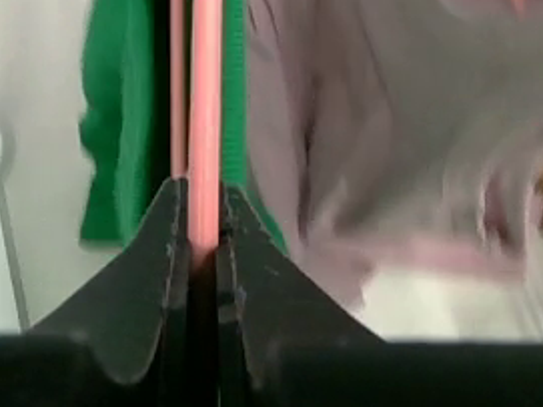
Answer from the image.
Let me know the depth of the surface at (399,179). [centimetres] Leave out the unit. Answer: 52.2
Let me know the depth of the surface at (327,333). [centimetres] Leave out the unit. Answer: 8.2
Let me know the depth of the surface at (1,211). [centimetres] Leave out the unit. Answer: 56.9
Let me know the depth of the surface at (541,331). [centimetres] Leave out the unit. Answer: 62.1
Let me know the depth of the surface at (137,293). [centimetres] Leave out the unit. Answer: 9.2
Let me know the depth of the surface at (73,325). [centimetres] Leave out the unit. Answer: 8.4
